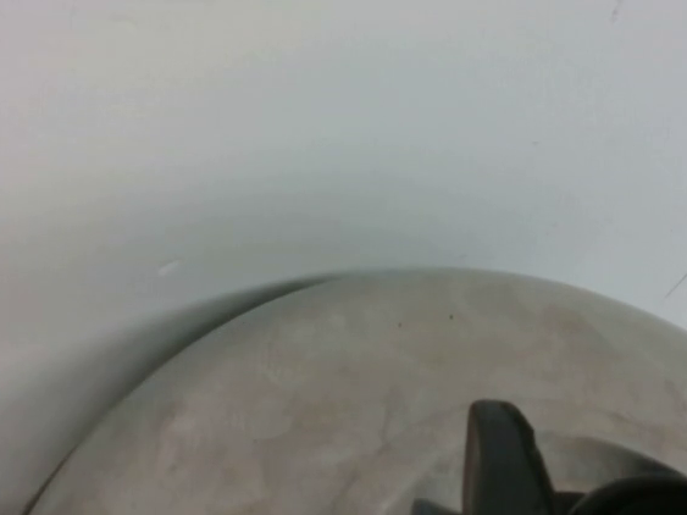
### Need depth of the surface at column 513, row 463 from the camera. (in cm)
9.0 centimeters

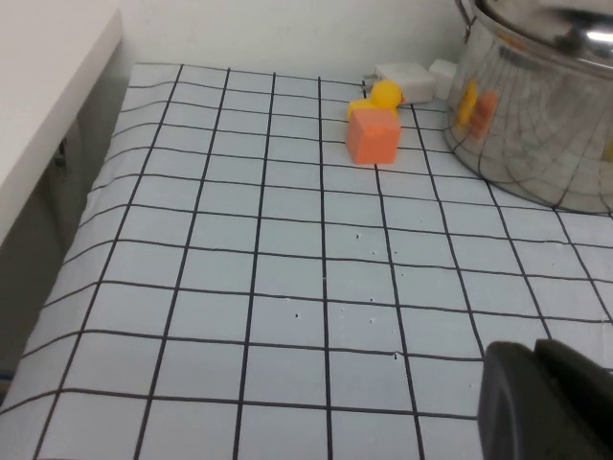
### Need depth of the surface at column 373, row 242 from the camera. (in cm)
42.3 centimeters

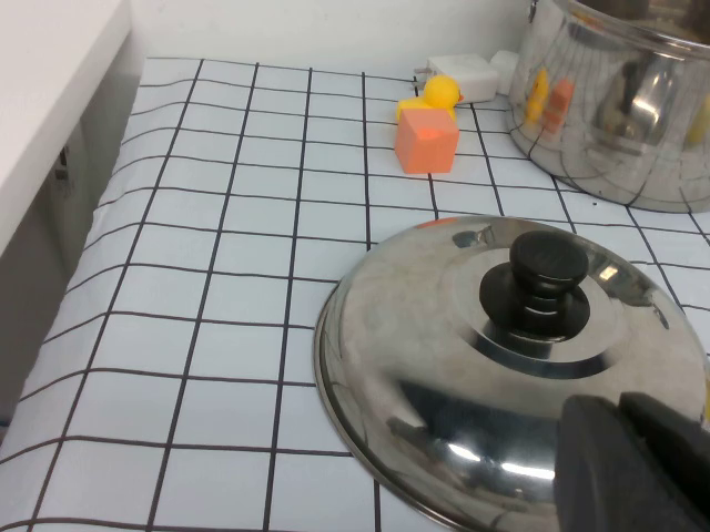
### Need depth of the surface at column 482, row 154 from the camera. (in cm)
53.6 centimeters

